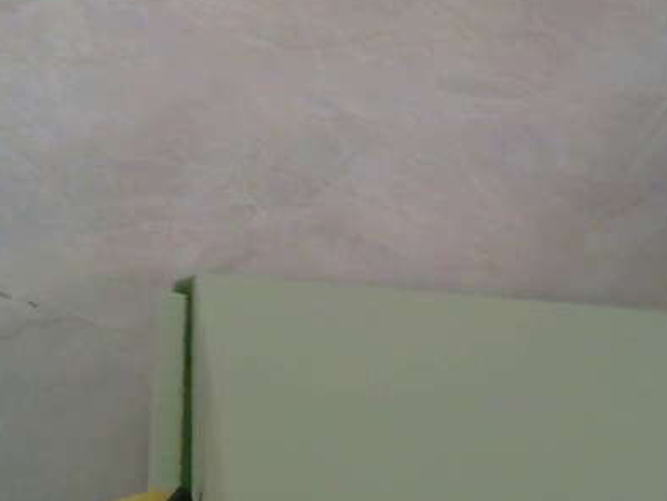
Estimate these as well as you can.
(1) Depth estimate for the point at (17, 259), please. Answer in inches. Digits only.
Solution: 7.0
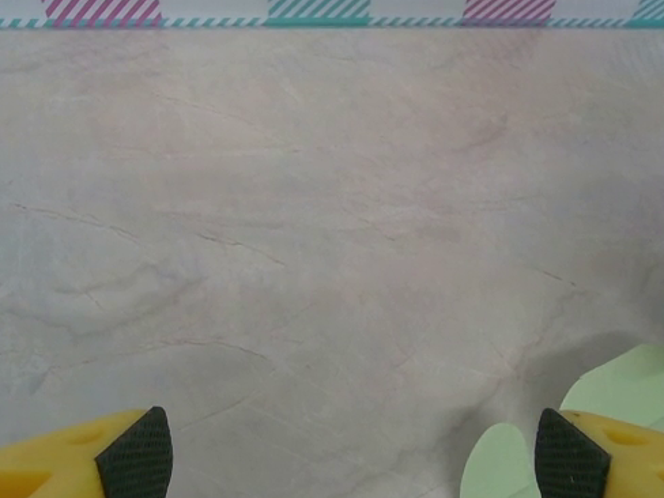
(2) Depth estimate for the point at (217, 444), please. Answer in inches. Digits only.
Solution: 8.9
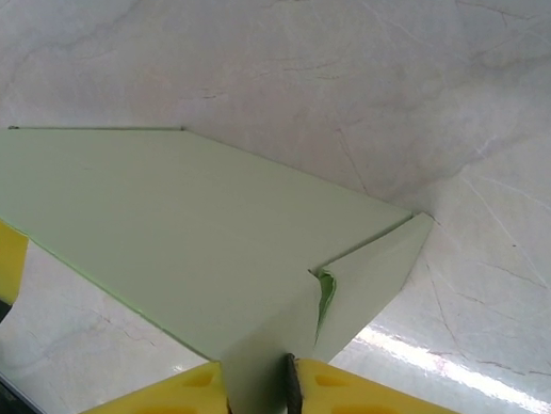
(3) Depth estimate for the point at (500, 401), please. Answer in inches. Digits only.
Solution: 7.1
